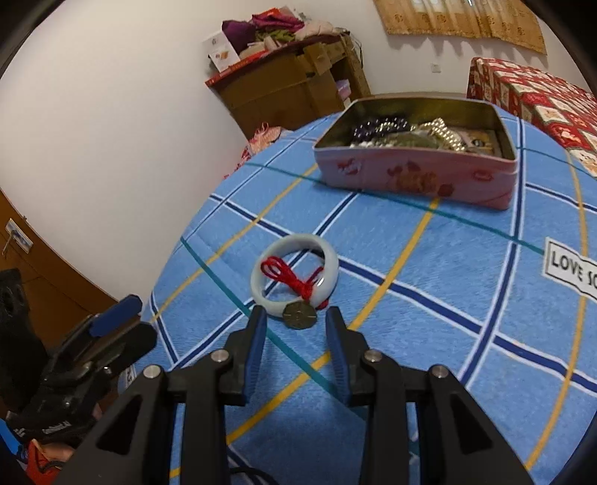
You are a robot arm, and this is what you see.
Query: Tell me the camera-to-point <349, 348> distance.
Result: Approx. 8.6 centimeters.
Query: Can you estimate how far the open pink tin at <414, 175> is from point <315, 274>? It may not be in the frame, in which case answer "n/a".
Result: Approx. 12.1 centimeters.
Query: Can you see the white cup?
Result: No.
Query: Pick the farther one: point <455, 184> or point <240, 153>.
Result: Point <240, 153>.
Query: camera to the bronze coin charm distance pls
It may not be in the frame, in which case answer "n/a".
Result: Approx. 14.8 centimeters.
